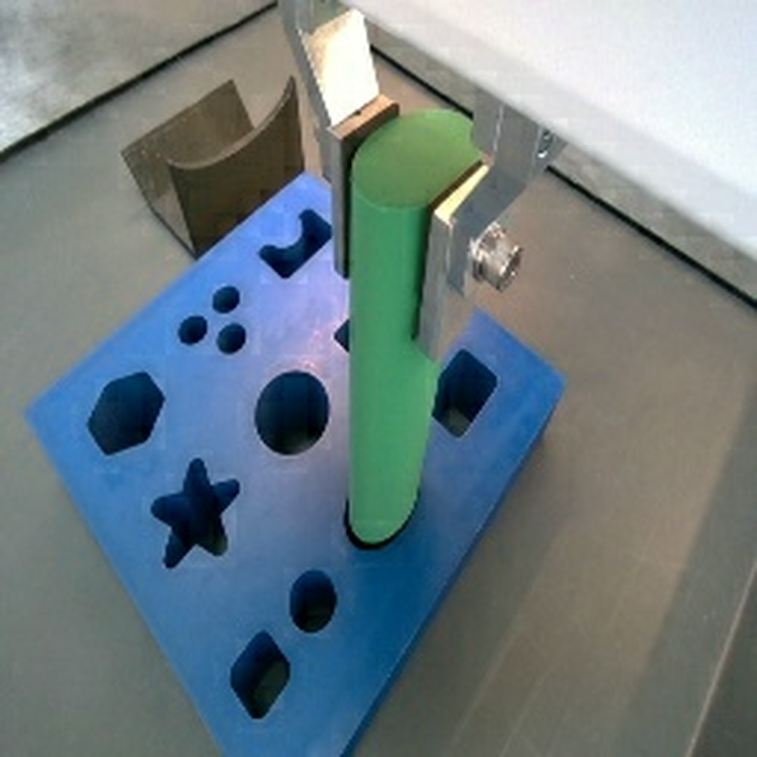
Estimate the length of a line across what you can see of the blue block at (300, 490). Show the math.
True span ≈ 23.1 cm
Edges: (110, 338), (438, 600)
Apparent span = √((438 - 110)² + (600 - 338)²) = 420 px
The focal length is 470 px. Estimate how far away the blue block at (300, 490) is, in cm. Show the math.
Depth = focal length · true span / apparent span = 470 · 23.1 / 420 = 25.9 cm
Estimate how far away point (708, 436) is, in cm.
31.8
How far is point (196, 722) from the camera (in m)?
0.243
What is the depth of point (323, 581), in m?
0.234
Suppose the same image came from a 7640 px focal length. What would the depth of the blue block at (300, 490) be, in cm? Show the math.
Depth = focal length · true span / apparent span = 7640 · 23.1 / 420 = 420.2 cm
